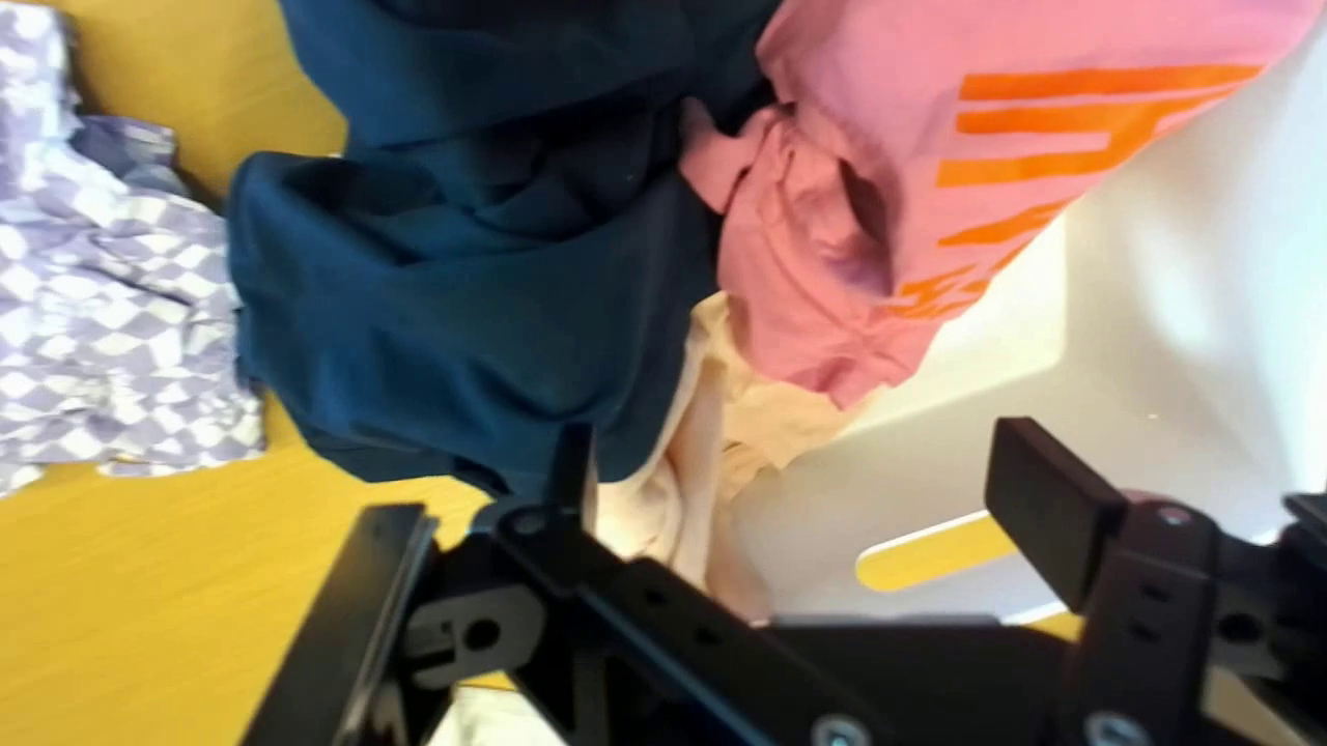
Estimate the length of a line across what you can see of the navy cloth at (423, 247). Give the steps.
Physical span ~ 18.5 cm
Edges: (230, 247), (714, 247)
Span in pixels = 714 - 230 = 484 px
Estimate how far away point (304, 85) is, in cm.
35.5
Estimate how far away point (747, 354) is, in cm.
37.6
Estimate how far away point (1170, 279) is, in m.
0.392
